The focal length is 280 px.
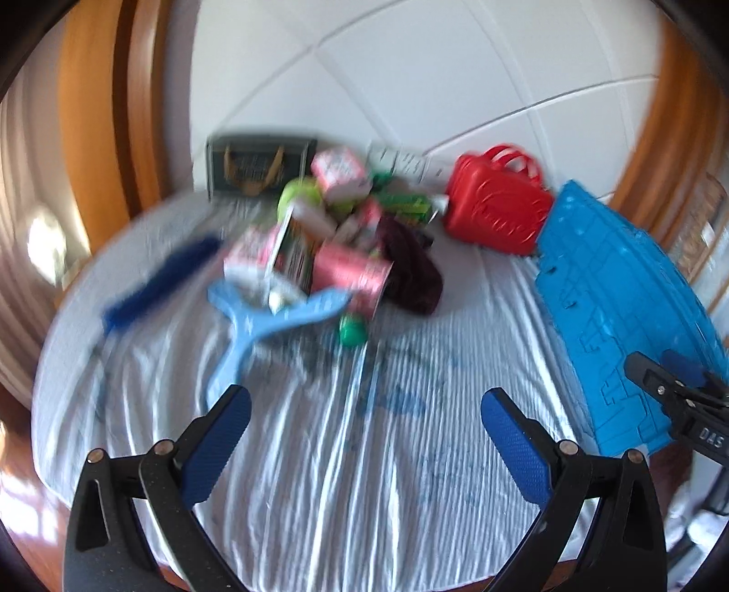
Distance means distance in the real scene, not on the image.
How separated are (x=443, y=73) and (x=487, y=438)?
0.77 metres

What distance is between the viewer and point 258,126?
65.1 centimetres

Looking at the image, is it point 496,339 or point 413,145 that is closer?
point 496,339

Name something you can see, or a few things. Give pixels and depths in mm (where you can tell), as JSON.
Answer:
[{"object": "blue plastic crate", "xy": [629, 292]}, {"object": "round worktop", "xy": [319, 478], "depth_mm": 284}]

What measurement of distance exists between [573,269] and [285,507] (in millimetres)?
683

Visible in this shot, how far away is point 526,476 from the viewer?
0.214 ft

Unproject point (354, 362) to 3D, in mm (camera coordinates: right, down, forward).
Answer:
(-14, 80, 406)

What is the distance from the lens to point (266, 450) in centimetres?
29.4

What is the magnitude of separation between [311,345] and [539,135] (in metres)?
0.73

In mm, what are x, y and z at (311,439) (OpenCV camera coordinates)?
(-64, 164, 316)

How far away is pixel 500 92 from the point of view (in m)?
0.47

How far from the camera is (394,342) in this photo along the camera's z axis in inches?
17.56

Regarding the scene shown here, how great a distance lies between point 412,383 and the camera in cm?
40.1

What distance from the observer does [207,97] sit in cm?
58.0

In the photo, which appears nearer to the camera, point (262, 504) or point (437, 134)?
point (262, 504)

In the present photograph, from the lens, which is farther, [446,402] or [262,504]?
[446,402]

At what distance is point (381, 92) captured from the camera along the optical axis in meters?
0.54

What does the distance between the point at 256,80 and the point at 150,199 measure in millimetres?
527
